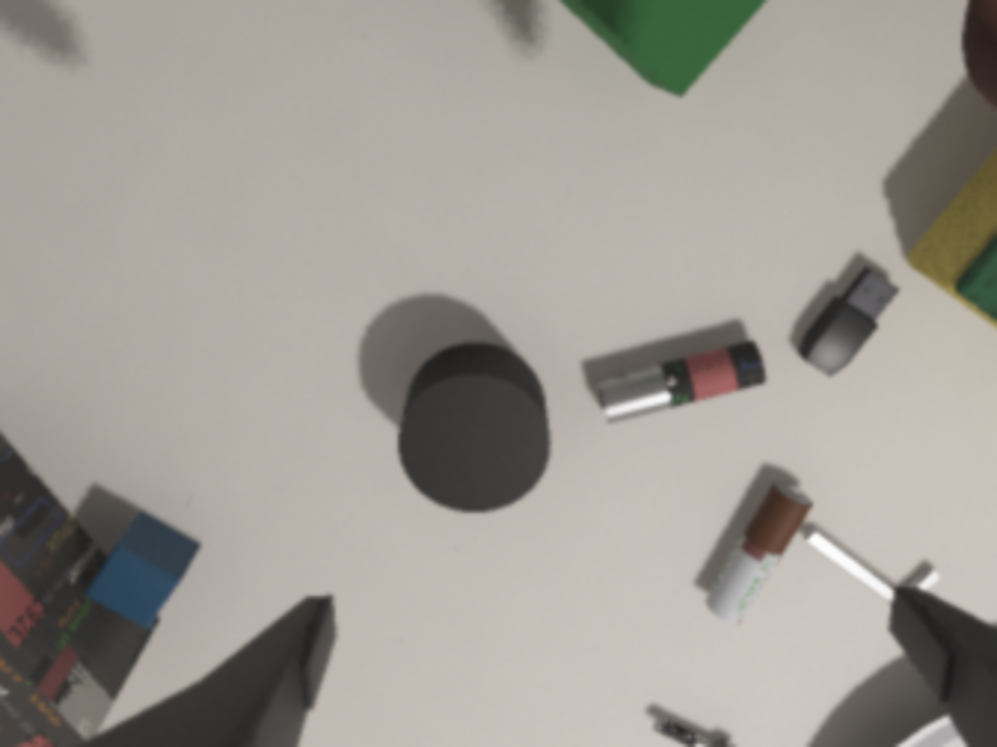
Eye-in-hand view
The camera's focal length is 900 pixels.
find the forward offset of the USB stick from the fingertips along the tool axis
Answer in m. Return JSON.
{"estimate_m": 0.126}
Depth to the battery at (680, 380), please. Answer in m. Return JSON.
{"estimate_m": 0.272}
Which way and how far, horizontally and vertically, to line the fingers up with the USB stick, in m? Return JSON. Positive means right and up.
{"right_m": 0.084, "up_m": 0.022}
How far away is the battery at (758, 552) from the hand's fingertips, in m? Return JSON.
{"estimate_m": 0.154}
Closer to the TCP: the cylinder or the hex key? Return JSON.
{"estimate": "cylinder"}
